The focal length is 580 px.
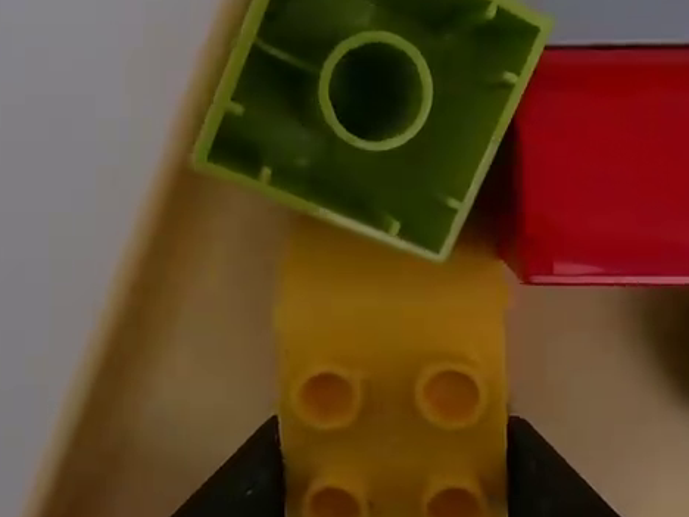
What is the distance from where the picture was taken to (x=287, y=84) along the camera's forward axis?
7.2cm

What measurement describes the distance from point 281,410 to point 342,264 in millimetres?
21

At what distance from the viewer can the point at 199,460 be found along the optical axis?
0.352ft

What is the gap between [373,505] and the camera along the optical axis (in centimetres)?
7.7

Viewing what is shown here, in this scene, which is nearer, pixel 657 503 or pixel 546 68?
pixel 546 68

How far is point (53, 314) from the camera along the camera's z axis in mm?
109

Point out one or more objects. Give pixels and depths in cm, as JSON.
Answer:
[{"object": "yellow studded block", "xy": [393, 398], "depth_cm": 7.6}, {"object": "red curved block", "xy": [661, 170], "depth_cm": 6.0}, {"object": "hollow green block", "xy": [376, 89], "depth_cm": 7.4}]

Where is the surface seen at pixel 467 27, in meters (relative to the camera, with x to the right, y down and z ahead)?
(0.015, -0.027, 0.066)

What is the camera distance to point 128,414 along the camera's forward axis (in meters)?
0.106

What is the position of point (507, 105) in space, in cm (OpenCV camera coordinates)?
(1.8, -1.7, 6.2)

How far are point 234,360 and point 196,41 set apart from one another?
2.18 inches

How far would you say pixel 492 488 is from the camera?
76 mm

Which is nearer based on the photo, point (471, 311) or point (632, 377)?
point (471, 311)

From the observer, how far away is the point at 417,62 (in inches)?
2.48

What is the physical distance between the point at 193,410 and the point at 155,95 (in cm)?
5.6

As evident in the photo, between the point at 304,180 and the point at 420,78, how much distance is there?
18mm

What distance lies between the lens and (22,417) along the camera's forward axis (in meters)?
0.112
